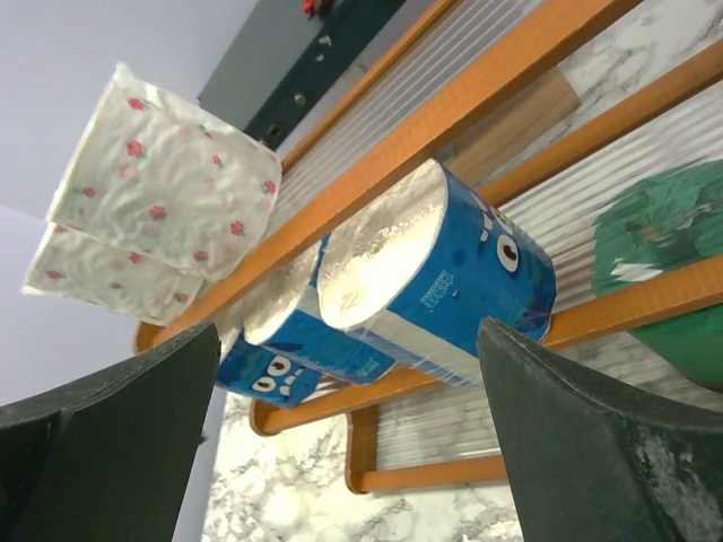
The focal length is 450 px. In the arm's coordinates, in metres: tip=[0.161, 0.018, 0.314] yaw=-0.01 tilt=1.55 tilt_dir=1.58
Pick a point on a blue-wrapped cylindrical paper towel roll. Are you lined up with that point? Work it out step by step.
Blue-wrapped cylindrical paper towel roll: pixel (427, 262)
Going straight down, the gripper lands at: (693, 476)
Offset right in the picture ≈ -0.001 m
Offset up in the picture ≈ 0.057 m
Picture right, in the arm's axes = (cos(yaw), sin(yaw)) = (cos(-0.01), sin(-0.01)) = (1.000, -0.010)
Picture up, in the arm's axes = (-sin(yaw), cos(yaw)) = (0.010, 1.000)
Move = offset right · picture right + offset up · picture up = -0.001 · (1.000, -0.010) + 0.057 · (0.010, 1.000) = (0.000, 0.057) m
New position = tip + move = (0.161, 0.018) + (0.000, 0.057) = (0.161, 0.075) m
Length of the move = √(0.000² + 0.057²) = 0.057 m
Lined up (within 0.02 m)? 0.057 ≥ 0.02, so no
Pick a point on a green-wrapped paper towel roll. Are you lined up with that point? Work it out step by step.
Green-wrapped paper towel roll: pixel (661, 226)
Going straight down, the gripper lands at: (693, 476)
Offset right in the picture ≈ 0.075 m (measured in the arm's xy plane; from this camera angle, the point appears left of the landing spot)
Offset up in the picture ≈ 0.095 m
Picture right, in the arm's axes = (cos(yaw), sin(yaw)) = (cos(-0.01), sin(-0.01)) = (1.000, -0.010)
Picture up, in the arm's axes = (-sin(yaw), cos(yaw)) = (0.010, 1.000)
Move = offset right · picture right + offset up · picture up = 0.075 · (1.000, -0.010) + 0.095 · (0.010, 1.000) = (0.076, 0.094) m
New position = tip + move = (0.161, 0.018) + (0.076, 0.094) = (0.237, 0.112) m
Length of the move = √(0.076² + 0.094²) = 0.121 m
Lined up (within 0.02 m)? 0.121 ≥ 0.02, so no
